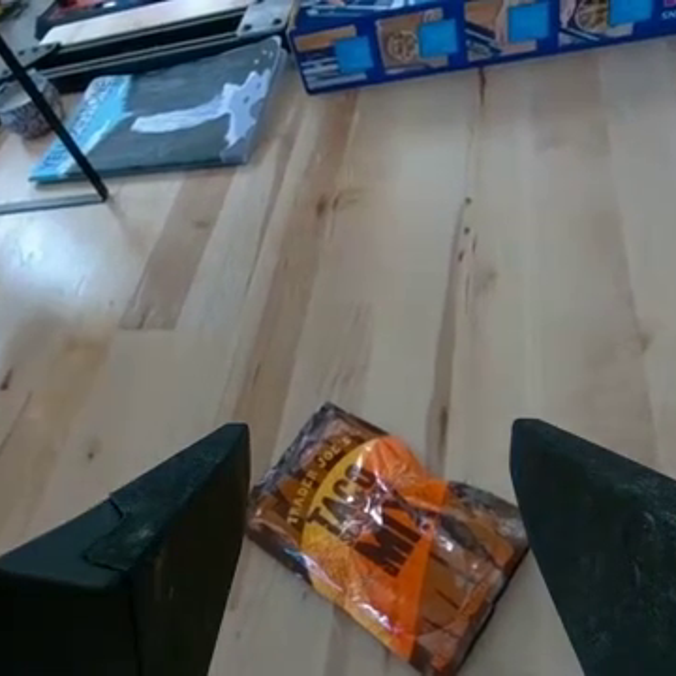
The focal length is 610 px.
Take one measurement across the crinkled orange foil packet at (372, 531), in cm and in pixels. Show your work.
True span ≈ 12.1 cm
Endpoints: (270, 470), (493, 604)
Span in pixels = √((493 - 270)² + (604 - 470)²) = 260 px
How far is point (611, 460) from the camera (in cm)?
8.5
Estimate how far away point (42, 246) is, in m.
0.488
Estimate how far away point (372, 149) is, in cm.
44.7
